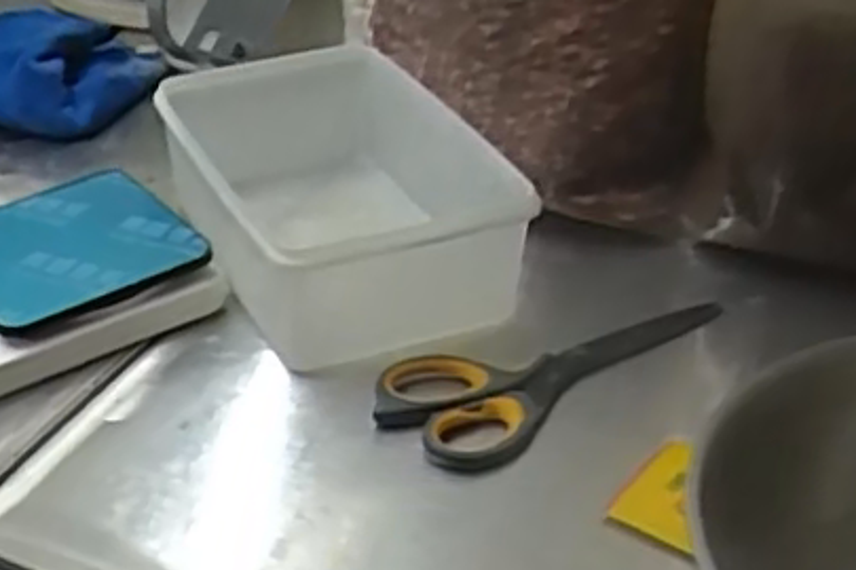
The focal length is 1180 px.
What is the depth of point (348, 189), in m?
0.623
